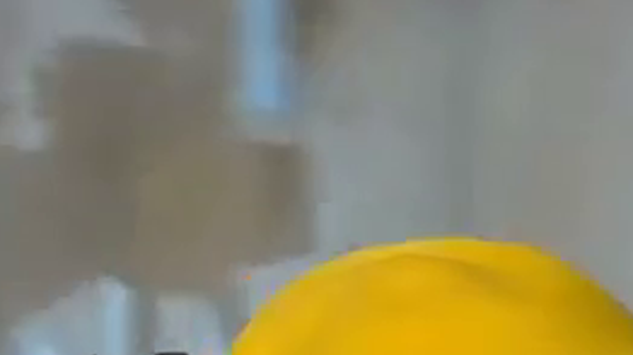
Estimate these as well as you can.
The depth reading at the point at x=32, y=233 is 18.1 cm.
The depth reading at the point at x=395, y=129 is 20.1 cm.
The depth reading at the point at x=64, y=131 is 18.1 cm.
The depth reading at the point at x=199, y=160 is 18.9 cm.
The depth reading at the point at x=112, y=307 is 18.7 cm.
